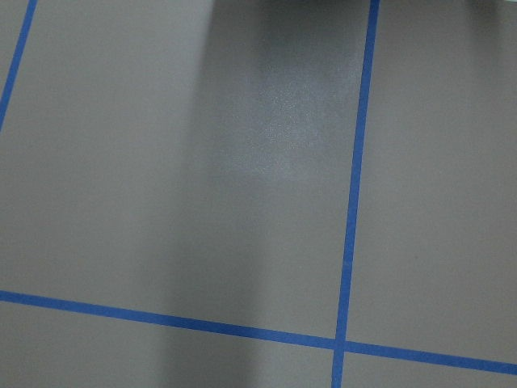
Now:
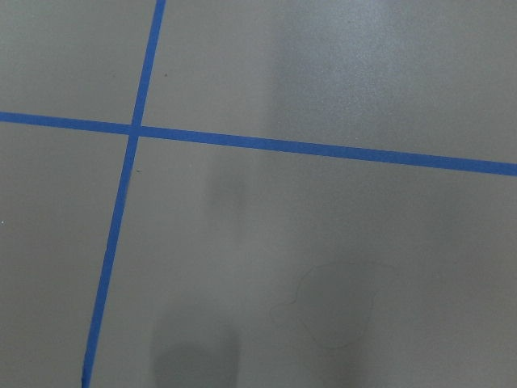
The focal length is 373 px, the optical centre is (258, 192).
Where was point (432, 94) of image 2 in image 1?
[210, 265]
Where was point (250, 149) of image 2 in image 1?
[54, 309]
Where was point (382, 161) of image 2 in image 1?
[166, 323]
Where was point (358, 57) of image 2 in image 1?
[153, 228]
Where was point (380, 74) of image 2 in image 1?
[170, 245]
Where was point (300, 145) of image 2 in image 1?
[98, 307]
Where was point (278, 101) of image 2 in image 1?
[82, 265]
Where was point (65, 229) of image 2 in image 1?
out of view
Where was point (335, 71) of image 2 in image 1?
[133, 240]
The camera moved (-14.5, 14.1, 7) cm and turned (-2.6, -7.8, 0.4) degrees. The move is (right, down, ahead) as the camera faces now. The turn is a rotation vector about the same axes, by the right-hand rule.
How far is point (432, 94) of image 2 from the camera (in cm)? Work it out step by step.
In image 1: (210, 265)
Lens distortion: small
With the camera's turn undone = (210, 265) rotated by (2.6, 7.8, -0.4) degrees = (262, 247)
Shift in x = 262 - 432 = -170 px
Pixels from centre = 262 - 258 = 4 px
Depth = (focal length × move right - pixels from centre × move ahead) / shift = (373 × (-14.5) - 4 × 7) / (-170) = (-5408.5 - 28) / (-170) = -5436.5 / (-170) = 32.0 cm
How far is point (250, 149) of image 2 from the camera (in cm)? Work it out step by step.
In image 1: (54, 309)
Lens distortion: small
With the camera's turn undone = (54, 309) rotated by (2.6, 7.8, -0.4) degrees = (118, 285)
Shift in y = 285 - 149 = 136 px
Pixels from centre = 285 - 192 = 93 px
Depth = (focal length × move down - pixels from centre × move ahead) / shift = (373 × 14.1 - 93 × 7) / 136 = (5259.3 - 651) / 136 = 4608.3 / 136 = 33.9 cm
